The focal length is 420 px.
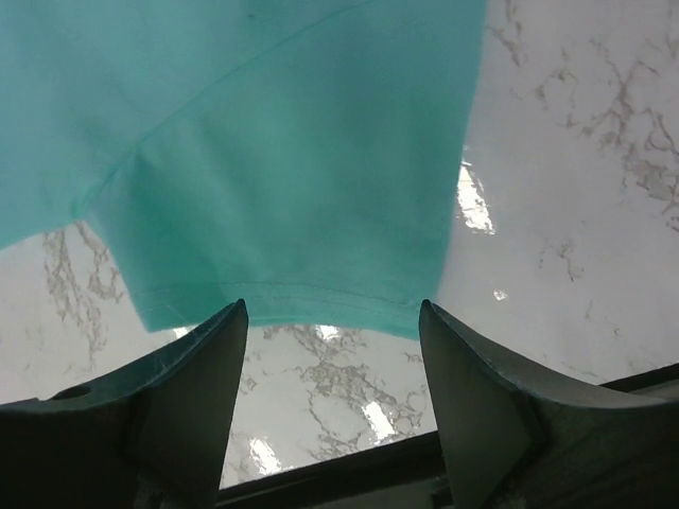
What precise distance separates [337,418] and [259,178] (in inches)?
5.06

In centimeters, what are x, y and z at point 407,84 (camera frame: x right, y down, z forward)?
(2.6, -6.4, 15.5)

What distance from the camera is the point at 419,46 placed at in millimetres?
150

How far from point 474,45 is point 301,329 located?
13.9 cm

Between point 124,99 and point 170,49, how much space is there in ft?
0.094

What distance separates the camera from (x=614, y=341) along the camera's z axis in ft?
0.604

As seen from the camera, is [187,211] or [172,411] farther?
[187,211]

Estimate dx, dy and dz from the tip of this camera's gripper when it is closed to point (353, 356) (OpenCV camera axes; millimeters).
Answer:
(10, 28, 52)

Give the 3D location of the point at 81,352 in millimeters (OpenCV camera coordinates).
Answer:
(-136, 52, 219)

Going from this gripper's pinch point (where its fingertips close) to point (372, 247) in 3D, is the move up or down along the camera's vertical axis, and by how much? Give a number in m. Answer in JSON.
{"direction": "up", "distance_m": 0.024}

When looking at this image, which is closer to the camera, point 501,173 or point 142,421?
point 142,421

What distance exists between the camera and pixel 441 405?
117 millimetres

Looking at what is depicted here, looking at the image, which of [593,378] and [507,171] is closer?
[507,171]

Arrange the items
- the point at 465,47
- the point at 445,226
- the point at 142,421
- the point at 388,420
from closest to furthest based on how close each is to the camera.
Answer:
the point at 142,421, the point at 465,47, the point at 445,226, the point at 388,420

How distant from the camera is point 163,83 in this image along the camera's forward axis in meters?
0.165

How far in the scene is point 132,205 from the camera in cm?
18.5

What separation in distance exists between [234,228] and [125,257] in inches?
2.26

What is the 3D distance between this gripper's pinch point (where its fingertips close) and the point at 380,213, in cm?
5.0

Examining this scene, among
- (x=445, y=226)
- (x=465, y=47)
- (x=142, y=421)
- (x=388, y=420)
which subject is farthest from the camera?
(x=388, y=420)

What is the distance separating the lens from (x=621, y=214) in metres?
0.164

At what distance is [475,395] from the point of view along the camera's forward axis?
0.089 meters

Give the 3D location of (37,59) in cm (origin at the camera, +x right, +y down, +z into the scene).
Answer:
(-12.2, -8.0, 16.7)

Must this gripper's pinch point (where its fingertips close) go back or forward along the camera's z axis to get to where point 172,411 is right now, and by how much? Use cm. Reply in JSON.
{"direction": "back", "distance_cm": 6.8}

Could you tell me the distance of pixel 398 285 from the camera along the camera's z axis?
0.185 m

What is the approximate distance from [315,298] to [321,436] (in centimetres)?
8.2

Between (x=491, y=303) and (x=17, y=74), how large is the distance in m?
0.223

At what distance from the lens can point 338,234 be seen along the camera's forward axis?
0.590ft
